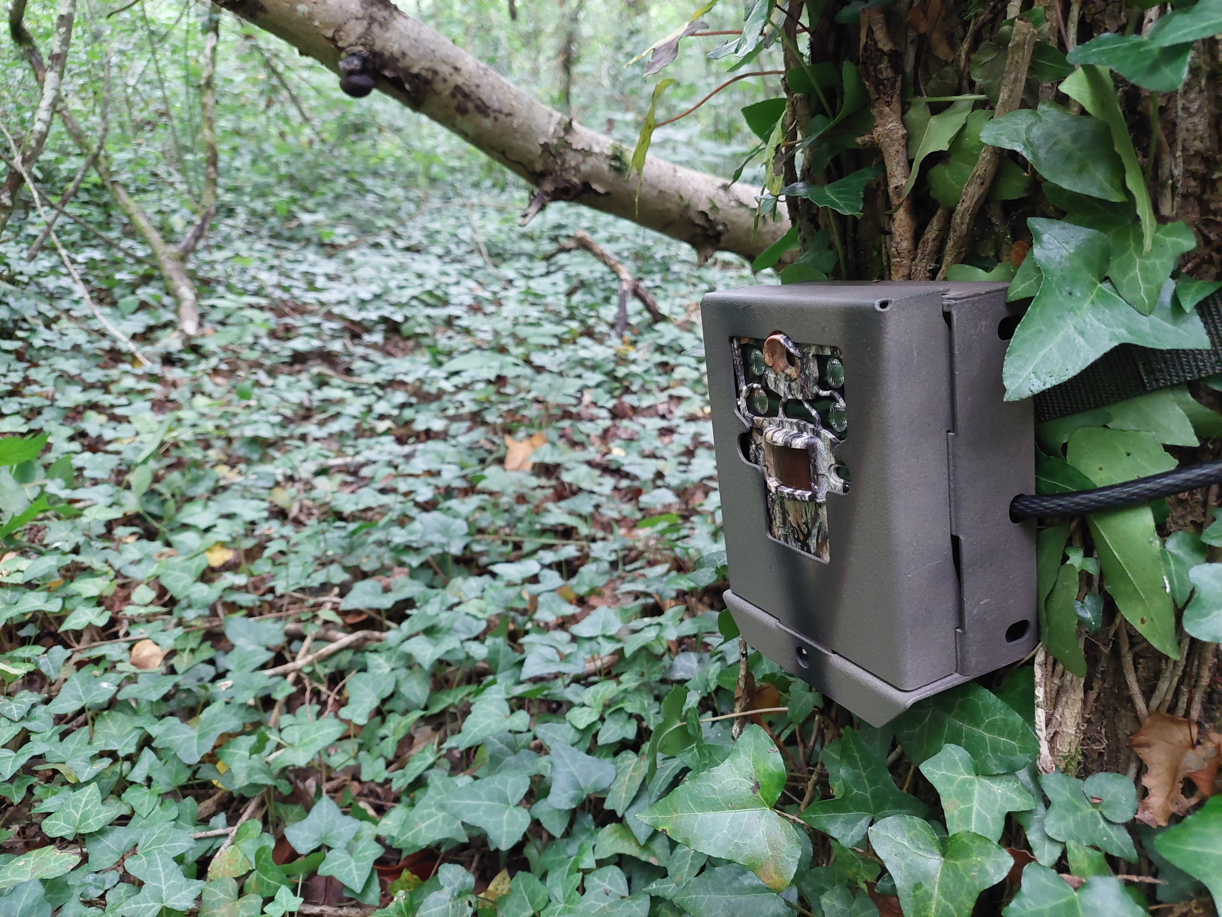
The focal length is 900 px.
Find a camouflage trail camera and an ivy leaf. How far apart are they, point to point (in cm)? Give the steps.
Camouflage trail camera: pixel (874, 484), depth: about 30.5 cm
Ivy leaf: pixel (1129, 530), depth: about 31.2 cm
Gap across the image: about 9.3 cm
Depth gap = 31.2 - 30.5 = 0.7 cm
Distance = sqrt(gap across the image^2 + depth gap^2) = sqrt(9.3^2 + 0.7^2) = 9.3 cm
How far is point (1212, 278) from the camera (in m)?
0.296
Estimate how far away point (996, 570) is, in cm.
32.2
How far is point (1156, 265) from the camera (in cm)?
28.9
